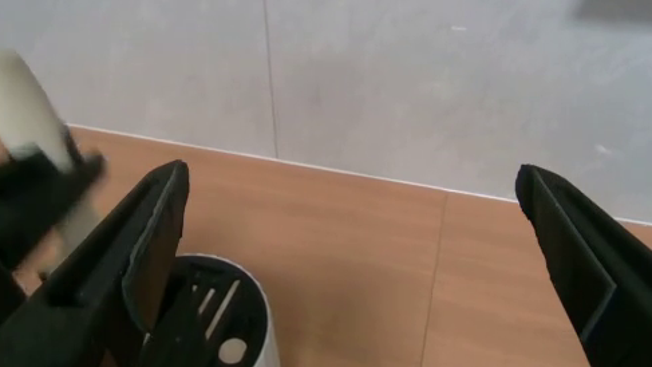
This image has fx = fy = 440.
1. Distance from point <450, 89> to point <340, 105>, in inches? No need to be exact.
around 7 inches
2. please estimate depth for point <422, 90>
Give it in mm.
around 674 millimeters
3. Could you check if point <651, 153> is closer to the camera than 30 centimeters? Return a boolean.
false
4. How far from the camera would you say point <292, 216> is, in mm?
around 752 millimeters
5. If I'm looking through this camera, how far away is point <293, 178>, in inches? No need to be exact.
around 32 inches
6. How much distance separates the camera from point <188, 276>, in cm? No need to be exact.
around 36 centimeters
